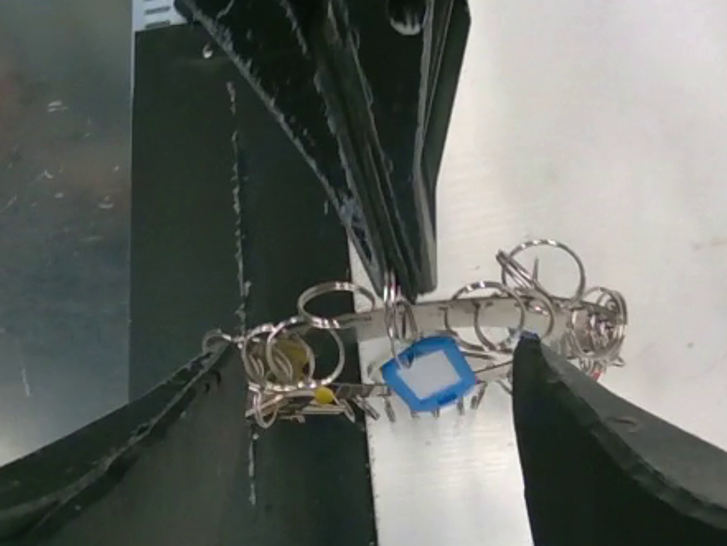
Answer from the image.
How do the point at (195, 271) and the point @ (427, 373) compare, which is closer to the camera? The point @ (427, 373)
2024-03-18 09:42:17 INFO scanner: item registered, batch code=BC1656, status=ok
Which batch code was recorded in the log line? The batch code recorded was BC1656.
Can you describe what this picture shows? Black gripper fingers surround a metal strip hung with many silver rings and a blue tag with a white center, above a surface that is part black and part pale.
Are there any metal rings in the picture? Yes, there are several silver metal rings.
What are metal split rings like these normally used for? Holding keys or tags together
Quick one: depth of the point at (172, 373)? 39.1 centimetres
